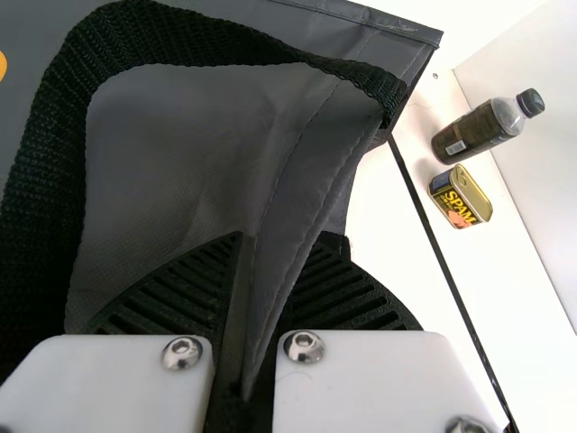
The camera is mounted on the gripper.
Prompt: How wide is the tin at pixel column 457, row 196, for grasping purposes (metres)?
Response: Close to 0.068 m.

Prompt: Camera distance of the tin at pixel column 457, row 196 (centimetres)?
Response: Maybe 52.4 cm.

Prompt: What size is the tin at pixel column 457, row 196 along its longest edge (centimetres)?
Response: Roughly 9.6 cm at its longest.

